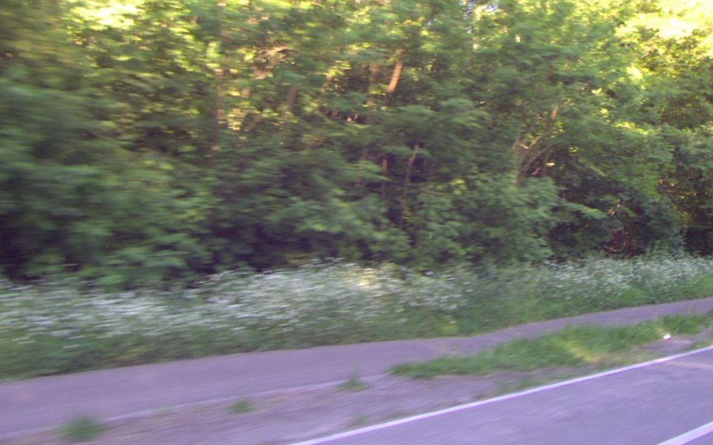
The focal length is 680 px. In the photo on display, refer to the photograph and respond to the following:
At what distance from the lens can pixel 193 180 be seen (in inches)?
461

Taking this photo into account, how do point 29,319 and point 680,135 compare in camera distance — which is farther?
point 680,135

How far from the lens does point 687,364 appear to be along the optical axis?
8.89 metres

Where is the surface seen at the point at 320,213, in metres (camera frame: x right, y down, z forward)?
(-0.67, -0.15, 12.41)

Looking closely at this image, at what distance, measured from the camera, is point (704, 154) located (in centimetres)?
2862

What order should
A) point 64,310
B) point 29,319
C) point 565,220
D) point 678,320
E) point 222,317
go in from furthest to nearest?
point 565,220 > point 678,320 > point 222,317 > point 64,310 > point 29,319

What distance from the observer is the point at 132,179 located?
463 inches

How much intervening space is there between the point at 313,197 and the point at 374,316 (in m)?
2.41

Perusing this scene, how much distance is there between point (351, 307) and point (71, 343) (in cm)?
488

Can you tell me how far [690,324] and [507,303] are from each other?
336cm

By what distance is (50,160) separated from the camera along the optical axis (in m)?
9.11

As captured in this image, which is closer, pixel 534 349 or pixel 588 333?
pixel 534 349

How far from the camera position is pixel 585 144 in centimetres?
1999

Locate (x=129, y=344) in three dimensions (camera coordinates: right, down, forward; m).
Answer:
(-2.93, 1.51, 8.65)

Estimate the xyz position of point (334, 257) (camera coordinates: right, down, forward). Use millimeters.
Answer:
(-479, 694, 13990)

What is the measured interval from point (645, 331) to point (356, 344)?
219 inches

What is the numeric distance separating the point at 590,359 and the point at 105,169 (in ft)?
26.3

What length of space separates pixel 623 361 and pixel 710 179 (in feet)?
73.6

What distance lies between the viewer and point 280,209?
12381mm

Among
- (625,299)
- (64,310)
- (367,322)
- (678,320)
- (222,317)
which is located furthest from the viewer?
(625,299)

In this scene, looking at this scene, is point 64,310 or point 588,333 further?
point 588,333

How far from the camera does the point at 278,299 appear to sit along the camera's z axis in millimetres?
10474

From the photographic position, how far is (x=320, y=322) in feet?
35.0
